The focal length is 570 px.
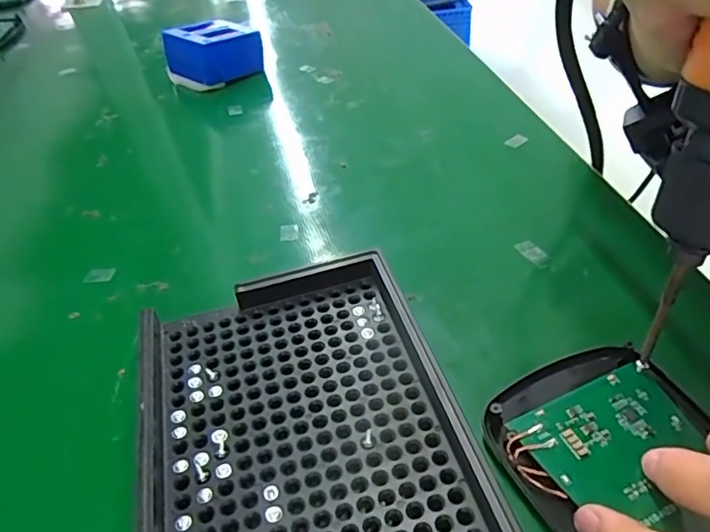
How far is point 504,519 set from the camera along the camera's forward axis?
148mm

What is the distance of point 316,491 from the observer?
0.524ft

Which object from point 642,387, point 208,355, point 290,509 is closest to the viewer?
point 290,509

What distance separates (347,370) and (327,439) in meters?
0.026

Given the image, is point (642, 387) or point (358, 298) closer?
point (642, 387)

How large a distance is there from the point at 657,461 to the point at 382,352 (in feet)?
0.288

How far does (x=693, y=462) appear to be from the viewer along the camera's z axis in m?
0.140

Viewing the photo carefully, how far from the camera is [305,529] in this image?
0.152 meters

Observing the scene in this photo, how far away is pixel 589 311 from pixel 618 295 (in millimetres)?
15

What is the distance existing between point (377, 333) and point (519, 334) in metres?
0.055

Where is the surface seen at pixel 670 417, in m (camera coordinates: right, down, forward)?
(0.098, 0.047, 0.172)

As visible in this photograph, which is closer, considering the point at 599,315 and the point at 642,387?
the point at 642,387

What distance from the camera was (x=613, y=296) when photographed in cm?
22.0

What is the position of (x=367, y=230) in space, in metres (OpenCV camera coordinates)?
(0.006, -0.017, 0.270)

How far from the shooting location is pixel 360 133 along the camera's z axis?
345mm

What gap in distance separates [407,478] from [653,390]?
0.086 m

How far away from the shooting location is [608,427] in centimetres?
17.2

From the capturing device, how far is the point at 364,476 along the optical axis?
161 mm

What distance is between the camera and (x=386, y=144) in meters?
0.332

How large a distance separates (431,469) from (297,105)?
277mm

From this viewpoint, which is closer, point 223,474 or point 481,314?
point 223,474

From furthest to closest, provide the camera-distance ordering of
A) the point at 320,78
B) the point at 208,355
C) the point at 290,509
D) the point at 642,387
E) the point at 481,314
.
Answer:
the point at 320,78, the point at 481,314, the point at 208,355, the point at 642,387, the point at 290,509

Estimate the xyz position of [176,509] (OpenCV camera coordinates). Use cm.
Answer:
(-4.9, 6.7, 16.1)
